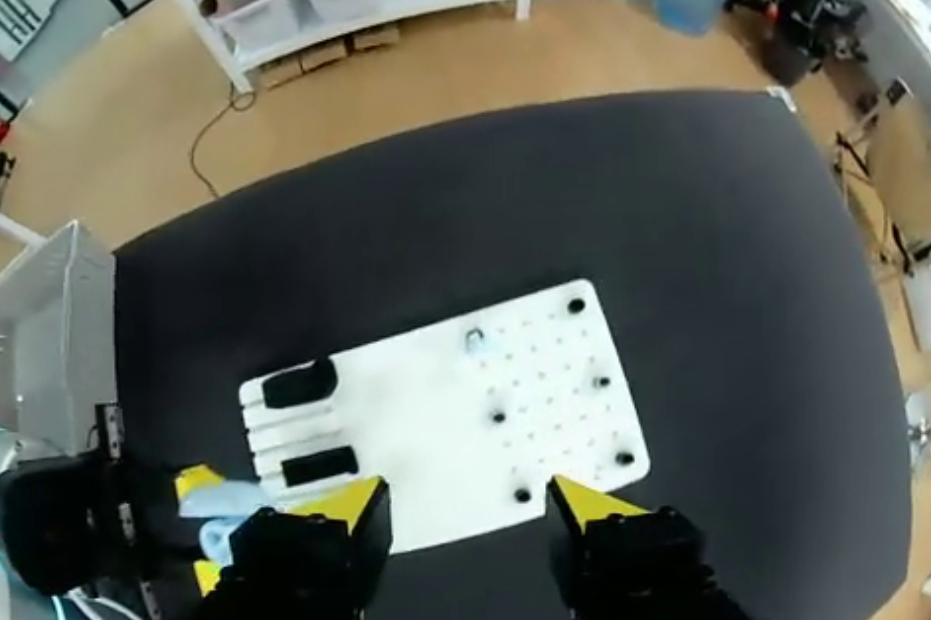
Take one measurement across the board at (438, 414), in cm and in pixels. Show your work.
Actual span: about 16.1 cm
Edge pixels: (412, 329), (476, 535)
Span in pixels = sqrt((476 - 412)^2 + (535 - 329)^2) = 216 px
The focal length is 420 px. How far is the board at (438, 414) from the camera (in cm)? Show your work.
Depth = focal length * actual span / span in pixels = 420 * 16.1 / 216 = 31.3 cm
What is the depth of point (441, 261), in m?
0.33
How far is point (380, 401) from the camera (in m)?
0.30
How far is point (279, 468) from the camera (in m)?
0.29
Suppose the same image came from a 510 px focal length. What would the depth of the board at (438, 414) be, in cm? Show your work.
Depth = focal length * actual span / span in pixels = 510 * 16.1 / 216 = 38.0 cm
